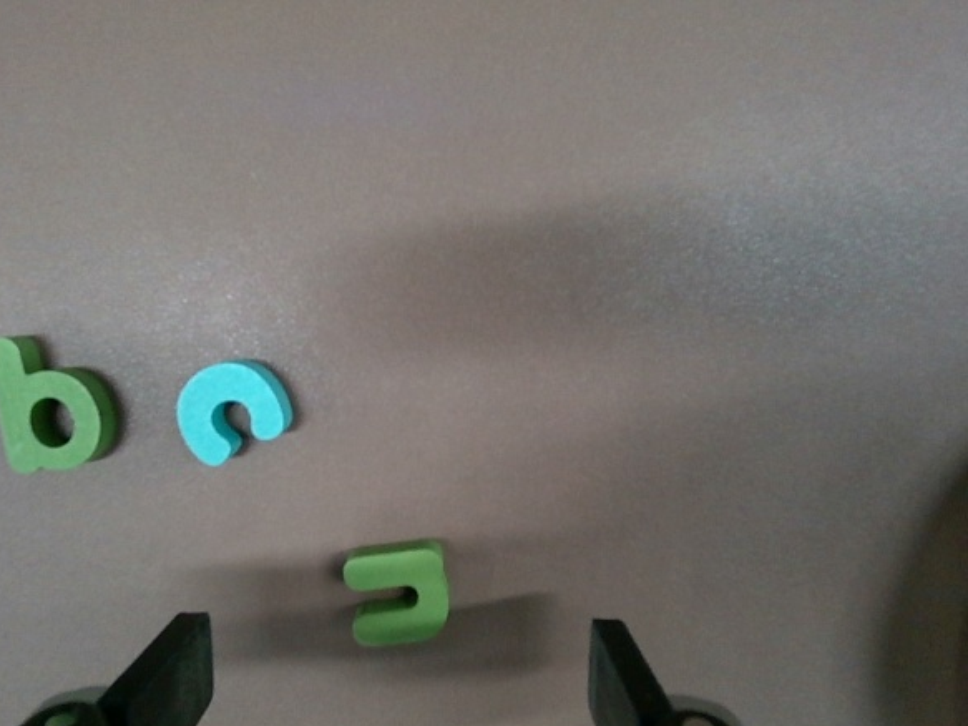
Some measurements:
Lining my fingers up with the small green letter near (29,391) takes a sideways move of eighty-six millimetres left.
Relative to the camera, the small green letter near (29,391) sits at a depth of one hundred fifty millimetres.
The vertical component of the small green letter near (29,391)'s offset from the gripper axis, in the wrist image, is sixty-seven millimetres up.
